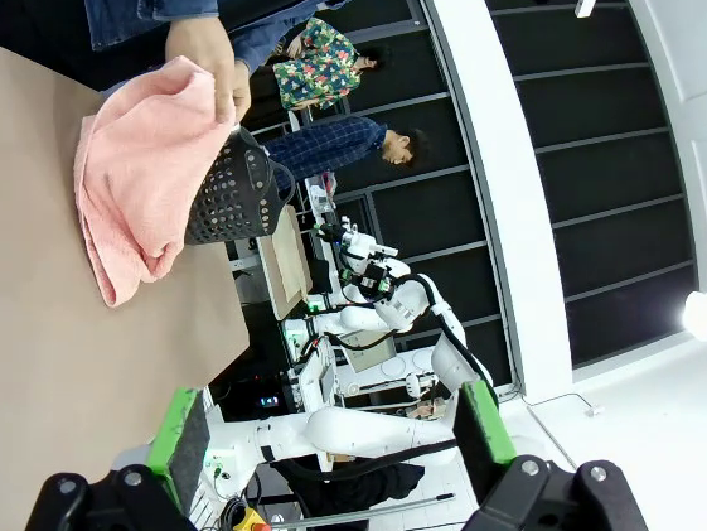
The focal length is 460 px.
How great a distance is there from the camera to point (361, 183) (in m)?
4.965

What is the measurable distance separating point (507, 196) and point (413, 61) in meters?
1.821

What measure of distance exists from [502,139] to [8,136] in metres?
4.694

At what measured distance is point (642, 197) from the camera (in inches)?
176.10

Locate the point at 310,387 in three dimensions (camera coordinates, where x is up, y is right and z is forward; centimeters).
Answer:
(-62.2, -21.5, 226.4)

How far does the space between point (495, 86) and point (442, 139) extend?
2.772 feet

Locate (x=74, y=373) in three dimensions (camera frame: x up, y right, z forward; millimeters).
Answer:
(-139, -356, 499)

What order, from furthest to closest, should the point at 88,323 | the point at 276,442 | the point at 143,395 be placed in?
1. the point at 276,442
2. the point at 143,395
3. the point at 88,323

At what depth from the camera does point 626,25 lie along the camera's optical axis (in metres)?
4.217

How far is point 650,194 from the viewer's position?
445.8 cm

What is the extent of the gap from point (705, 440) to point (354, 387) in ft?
9.667

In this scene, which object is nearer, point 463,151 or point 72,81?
point 72,81

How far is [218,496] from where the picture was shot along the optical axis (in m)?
1.000

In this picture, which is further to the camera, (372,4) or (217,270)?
(372,4)

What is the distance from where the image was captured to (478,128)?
453.1 cm

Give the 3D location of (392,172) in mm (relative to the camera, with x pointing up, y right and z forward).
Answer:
(1019, 431, 4925)

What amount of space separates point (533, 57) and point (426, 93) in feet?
4.229

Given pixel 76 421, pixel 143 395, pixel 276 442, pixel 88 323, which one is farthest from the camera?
pixel 276 442

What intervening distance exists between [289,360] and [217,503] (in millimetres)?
1079

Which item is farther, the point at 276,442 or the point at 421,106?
the point at 421,106

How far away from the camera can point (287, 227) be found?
2664 mm

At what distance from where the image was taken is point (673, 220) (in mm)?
4471

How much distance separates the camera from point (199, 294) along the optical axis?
976mm
